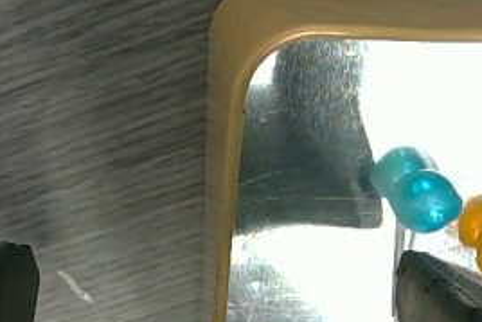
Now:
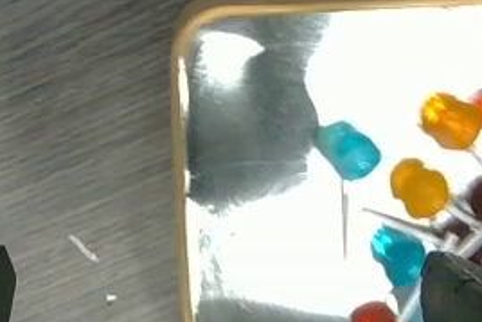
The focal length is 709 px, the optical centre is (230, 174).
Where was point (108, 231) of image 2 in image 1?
[107, 268]
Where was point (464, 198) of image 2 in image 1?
out of view
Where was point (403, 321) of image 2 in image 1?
out of view
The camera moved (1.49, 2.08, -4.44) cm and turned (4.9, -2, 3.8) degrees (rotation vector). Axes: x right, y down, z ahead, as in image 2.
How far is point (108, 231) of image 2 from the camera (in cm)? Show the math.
Match in image 1: (107, 268)
Lens distortion: small
Without the rotation = (107, 268) rotated by (-4.9, 2, -3.8) degrees = (139, 337)
Parallax in y = 337 - 231 = 106 px
Pixels from centre = 337 - 174 = 163 px
Depth = (focal length * move down - pixels from centre * move ahead) / parallax = (709 * 2.08 - 163 * (-4.44)) / 106 = (1474.72 - (-723.72)) / 106 = 2198.44 / 106 = 20.7 cm
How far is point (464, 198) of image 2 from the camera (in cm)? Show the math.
Match in image 1: out of view, so can't triangulate
Estimated depth ~ 21.2 cm
